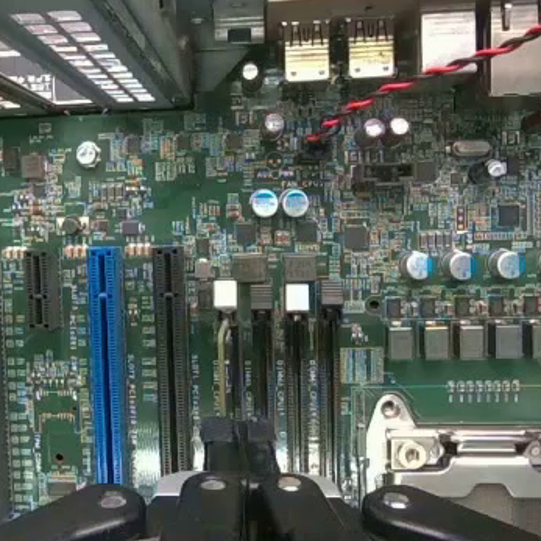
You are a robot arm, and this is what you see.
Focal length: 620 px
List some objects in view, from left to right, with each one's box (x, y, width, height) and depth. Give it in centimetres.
blue PCI express slot: [89, 246, 39, 239]; 19.4 cm
black RAM slot: [153, 246, 39, 230]; 18.9 cm
cylindrical capacitor: [354, 117, 33, 31]; 17.8 cm
cylindrical capacitor: [399, 251, 31, 30]; 18.2 cm
cylindrical capacitor: [440, 249, 32, 33]; 18.1 cm
cylindrical capacitor: [488, 249, 33, 32]; 17.9 cm

